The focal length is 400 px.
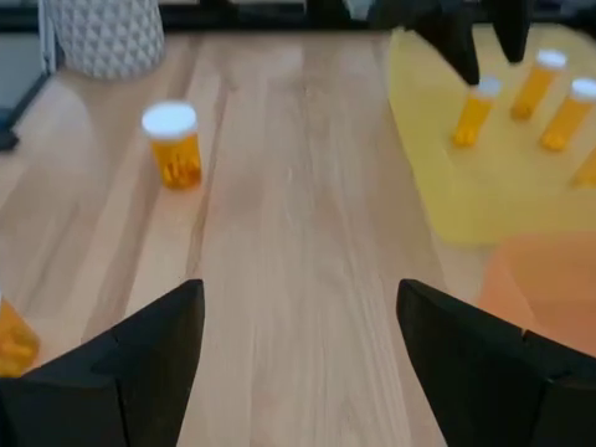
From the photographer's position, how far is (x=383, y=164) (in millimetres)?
396

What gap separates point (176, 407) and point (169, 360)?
0.013 m

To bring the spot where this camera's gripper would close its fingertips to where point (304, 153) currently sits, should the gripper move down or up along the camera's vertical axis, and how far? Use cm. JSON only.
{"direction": "up", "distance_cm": 8.9}

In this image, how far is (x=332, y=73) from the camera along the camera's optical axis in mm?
509

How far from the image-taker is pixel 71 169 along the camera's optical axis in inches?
14.72

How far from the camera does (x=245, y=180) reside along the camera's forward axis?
1.225 feet

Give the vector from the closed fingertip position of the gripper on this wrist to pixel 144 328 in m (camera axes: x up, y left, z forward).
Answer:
(-0.001, 0.029, -0.037)

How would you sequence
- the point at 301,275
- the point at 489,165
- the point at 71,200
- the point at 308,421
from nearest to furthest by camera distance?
the point at 308,421
the point at 301,275
the point at 71,200
the point at 489,165

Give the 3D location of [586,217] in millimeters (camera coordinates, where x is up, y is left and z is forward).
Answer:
(5, -239, 356)

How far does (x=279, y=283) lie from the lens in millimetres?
301

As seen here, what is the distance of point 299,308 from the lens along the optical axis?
0.945 feet

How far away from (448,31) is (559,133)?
0.162m

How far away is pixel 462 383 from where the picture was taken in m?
0.081

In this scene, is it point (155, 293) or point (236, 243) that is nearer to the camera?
point (155, 293)

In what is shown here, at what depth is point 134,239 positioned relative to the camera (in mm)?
321

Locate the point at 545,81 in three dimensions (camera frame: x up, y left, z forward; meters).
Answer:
(0.142, -0.245, 0.424)

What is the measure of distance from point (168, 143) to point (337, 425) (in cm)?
23.8

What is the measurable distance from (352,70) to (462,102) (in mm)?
138

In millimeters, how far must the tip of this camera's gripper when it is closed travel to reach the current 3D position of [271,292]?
189

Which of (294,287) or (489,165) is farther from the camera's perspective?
(489,165)

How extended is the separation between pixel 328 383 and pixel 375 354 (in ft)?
0.123

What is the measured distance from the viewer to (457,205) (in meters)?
0.363

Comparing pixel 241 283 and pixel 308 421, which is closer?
pixel 308 421

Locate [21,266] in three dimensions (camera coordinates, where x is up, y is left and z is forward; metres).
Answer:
(-0.034, 0.218, 0.297)

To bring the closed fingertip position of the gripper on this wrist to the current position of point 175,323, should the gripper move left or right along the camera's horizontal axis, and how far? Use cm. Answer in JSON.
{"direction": "left", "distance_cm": 2.5}

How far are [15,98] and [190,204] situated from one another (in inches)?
11.72

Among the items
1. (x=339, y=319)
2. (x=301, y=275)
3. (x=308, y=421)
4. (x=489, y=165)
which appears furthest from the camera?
(x=489, y=165)
